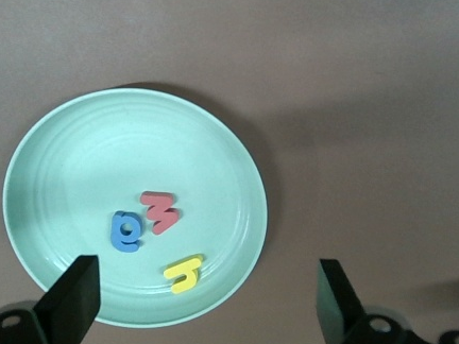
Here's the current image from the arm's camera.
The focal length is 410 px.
Tell me the along-axis distance from the gripper's tips to the green plate at (50, 174).
159mm
Gripper needs to face the green plate at (50, 174). What's the shift across and up/down?
left: 135mm / up: 11mm
